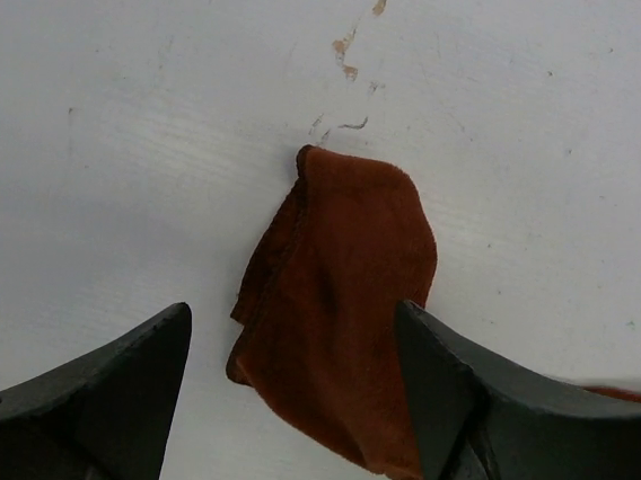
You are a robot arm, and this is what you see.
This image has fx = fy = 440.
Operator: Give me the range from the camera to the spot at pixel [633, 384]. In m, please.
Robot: 0.269
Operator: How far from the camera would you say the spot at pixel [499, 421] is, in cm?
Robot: 7.0
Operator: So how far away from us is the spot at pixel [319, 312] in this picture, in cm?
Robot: 22.1
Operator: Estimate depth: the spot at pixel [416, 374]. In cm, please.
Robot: 12.2
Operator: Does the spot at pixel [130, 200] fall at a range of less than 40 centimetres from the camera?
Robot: Yes
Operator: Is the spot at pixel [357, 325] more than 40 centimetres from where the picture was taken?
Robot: No
